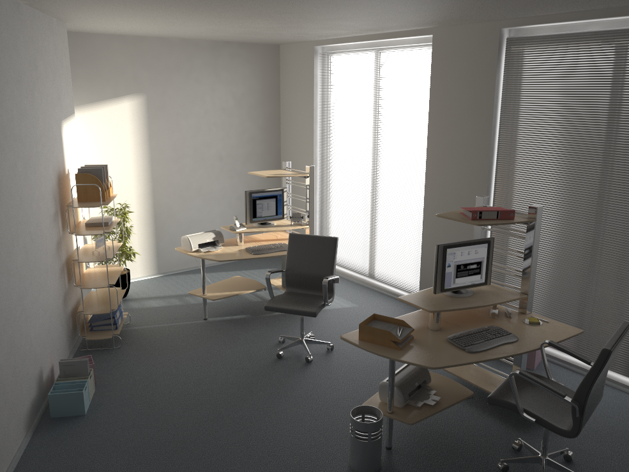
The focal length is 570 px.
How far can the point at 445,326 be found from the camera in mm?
4080

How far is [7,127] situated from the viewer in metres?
3.85

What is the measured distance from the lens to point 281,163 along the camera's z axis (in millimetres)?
8263

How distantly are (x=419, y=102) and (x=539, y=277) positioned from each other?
2.30m

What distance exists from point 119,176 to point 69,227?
170 cm

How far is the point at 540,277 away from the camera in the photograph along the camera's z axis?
205 inches

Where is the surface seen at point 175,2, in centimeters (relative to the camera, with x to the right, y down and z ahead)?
(-101, -170, 413)

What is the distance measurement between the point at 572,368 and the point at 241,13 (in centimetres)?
418

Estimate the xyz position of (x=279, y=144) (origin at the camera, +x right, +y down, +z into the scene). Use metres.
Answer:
(-0.51, -1.32, 8.18)

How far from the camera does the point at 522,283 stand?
4.29 metres

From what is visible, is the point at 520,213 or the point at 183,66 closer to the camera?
the point at 520,213

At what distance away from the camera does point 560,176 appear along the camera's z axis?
490 centimetres

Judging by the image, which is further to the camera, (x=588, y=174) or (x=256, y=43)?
(x=256, y=43)

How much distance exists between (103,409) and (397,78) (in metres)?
4.54

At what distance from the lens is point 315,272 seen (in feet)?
17.4

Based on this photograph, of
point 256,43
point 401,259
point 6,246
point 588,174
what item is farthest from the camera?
point 256,43

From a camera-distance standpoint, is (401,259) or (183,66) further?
(183,66)

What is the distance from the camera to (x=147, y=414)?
4272 mm

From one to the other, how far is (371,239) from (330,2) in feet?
11.4

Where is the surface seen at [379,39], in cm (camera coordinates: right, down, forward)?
(73, -219, 631)

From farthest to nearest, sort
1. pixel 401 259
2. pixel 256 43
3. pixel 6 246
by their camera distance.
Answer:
1. pixel 256 43
2. pixel 401 259
3. pixel 6 246

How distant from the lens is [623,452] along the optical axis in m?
3.84

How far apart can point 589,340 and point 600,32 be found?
2.56 m
